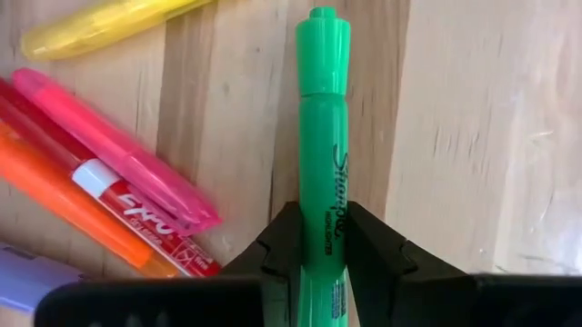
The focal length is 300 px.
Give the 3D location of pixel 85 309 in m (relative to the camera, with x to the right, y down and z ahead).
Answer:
(-0.027, 0.018, 0.037)

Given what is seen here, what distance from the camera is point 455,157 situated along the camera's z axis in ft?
0.319

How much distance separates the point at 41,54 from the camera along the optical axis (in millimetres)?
90

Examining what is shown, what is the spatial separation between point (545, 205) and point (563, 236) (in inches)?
0.52

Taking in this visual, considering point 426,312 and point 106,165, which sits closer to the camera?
point 426,312

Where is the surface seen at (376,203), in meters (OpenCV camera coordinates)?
(0.027, 0.013, 0.099)

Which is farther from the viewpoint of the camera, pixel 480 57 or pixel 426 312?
pixel 480 57

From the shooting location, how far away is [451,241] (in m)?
0.100

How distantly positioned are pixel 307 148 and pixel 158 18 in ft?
0.200

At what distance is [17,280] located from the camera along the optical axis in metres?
0.090

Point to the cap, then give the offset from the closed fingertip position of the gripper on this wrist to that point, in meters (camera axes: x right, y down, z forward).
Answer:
(324, 45), offset (-0.003, -0.051, -0.028)

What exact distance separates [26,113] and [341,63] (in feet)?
0.325

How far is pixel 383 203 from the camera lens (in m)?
0.099

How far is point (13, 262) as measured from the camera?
0.092 m

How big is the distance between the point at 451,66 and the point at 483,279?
7.7 cm

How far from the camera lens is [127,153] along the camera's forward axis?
3.67 inches

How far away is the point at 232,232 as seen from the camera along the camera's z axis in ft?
0.323

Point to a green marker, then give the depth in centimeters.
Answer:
(324, 118), 8.3 centimeters
